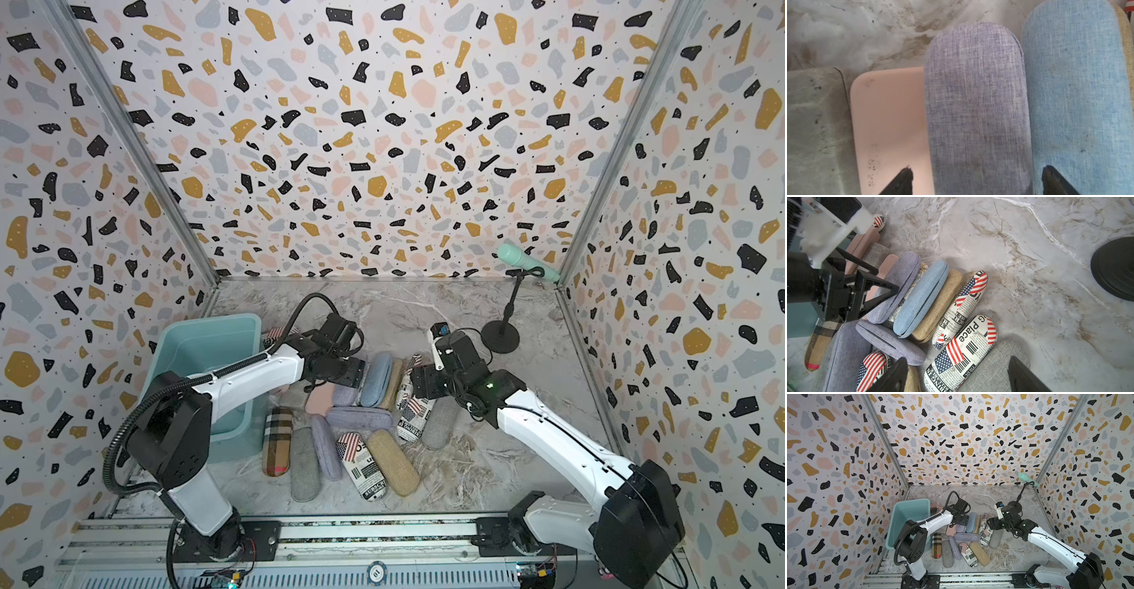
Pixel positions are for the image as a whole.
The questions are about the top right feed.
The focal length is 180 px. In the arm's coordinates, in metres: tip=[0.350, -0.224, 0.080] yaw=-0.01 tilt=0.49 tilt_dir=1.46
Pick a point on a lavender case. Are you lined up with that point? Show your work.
Lavender case: pixel (974, 102)
Where the gripper would land: (976, 176)
Error right in the image ~ -0.001 m
Error up in the image ~ 0.037 m
Image right, in the arm's axes = (cos(yaw), sin(yaw)) = (cos(-0.01), sin(-0.01)) = (1.000, -0.010)
Image up, in the arm's axes = (-sin(yaw), cos(yaw)) = (0.010, 1.000)
Move = error right * image right + error up * image up = -0.001 * (1.000, -0.010) + 0.037 * (0.010, 1.000) = (-0.001, 0.037) m
New position = tip + move = (0.350, -0.224) + (-0.001, 0.037) = (0.349, -0.187) m
Length of the move = sqrt((-0.001)**2 + 0.037**2) = 0.037 m
Lined up (within 0.02 m)? 0.037 >= 0.02, so no
